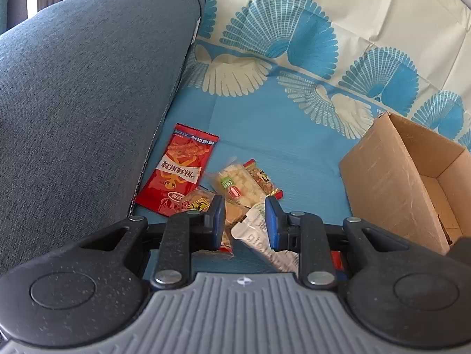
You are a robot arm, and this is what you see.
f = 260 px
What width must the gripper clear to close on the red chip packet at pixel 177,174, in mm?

About 54 millimeters

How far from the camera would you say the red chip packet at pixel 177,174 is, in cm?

About 30.5 centimeters

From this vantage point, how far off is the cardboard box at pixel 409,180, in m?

About 0.262 meters

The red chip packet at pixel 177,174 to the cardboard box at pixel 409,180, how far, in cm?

About 28.1 centimeters

